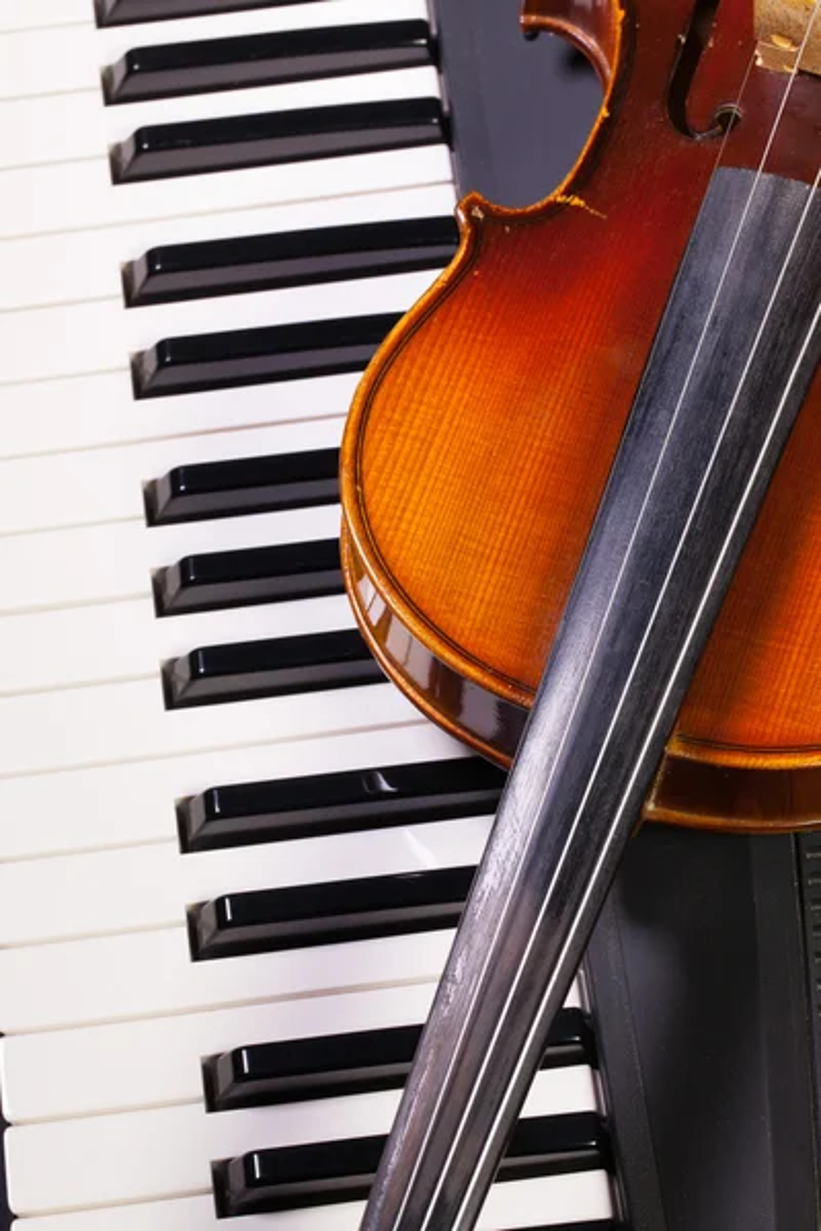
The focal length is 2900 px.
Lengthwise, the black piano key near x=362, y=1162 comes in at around 3.7 inches.
